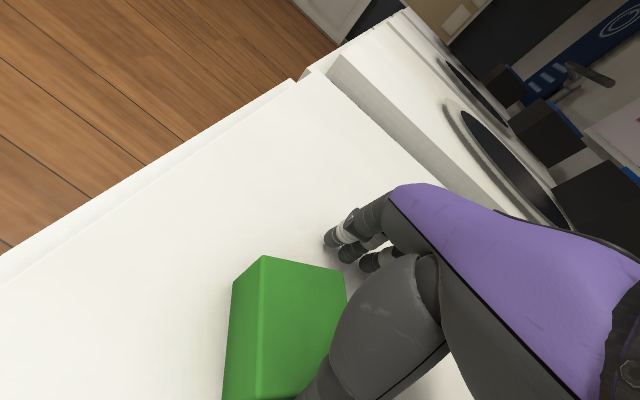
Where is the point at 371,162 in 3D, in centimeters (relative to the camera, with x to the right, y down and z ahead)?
(6.1, -4.5, 33.3)

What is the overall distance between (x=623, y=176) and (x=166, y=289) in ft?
4.48

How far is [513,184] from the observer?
0.71m

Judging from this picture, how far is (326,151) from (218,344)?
0.20 metres

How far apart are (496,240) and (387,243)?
199mm

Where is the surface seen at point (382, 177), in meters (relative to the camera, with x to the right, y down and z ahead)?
(0.073, -0.026, 0.329)

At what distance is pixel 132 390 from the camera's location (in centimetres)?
10.6

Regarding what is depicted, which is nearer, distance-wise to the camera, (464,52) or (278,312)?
(278,312)

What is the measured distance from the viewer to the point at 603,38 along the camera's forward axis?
225.0cm

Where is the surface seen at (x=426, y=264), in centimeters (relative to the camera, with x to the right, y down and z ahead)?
(3.0, 1.8, 7.9)

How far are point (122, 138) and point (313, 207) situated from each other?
1261mm

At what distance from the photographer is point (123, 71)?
135.2cm

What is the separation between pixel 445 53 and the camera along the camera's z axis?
1999mm

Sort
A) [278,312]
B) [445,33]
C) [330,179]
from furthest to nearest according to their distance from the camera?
[445,33]
[330,179]
[278,312]

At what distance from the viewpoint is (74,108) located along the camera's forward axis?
1105 mm

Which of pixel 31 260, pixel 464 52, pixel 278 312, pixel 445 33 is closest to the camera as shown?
pixel 278 312

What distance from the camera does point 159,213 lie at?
0.489 ft

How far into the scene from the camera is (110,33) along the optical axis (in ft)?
4.71

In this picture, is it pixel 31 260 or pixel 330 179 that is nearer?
pixel 31 260

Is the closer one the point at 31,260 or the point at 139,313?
the point at 139,313

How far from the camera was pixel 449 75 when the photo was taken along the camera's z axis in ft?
4.47

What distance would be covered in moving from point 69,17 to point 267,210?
1.85m

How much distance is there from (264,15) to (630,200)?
120.65 inches
